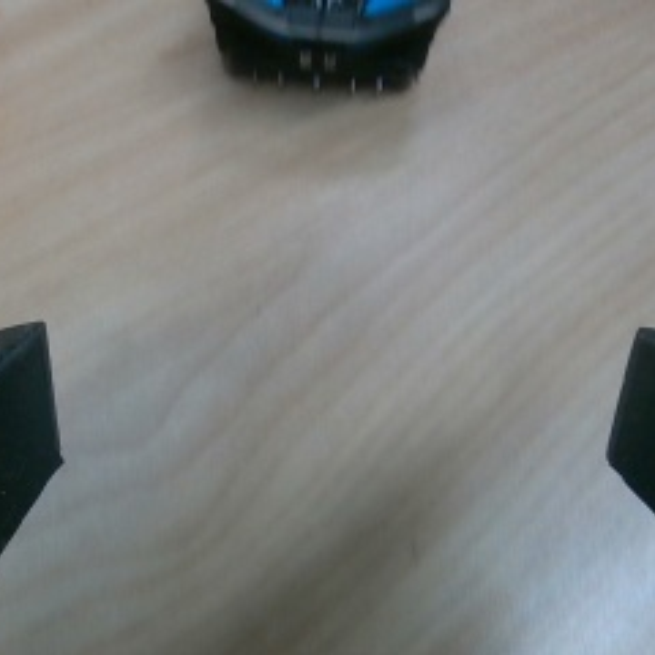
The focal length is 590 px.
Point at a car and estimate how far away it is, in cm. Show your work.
Position in the image: (356, 42)
Edge pixels: (219, 46), (429, 46)
Size in pixels = 429 − 219 = 210 px
Actual size ≈ 6.3 cm
Depth = focal length × actual size / size in pixels = 590 × 6.3 / 210 = 17.7 cm
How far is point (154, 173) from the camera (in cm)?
17.5
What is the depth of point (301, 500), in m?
0.14
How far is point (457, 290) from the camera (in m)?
0.16
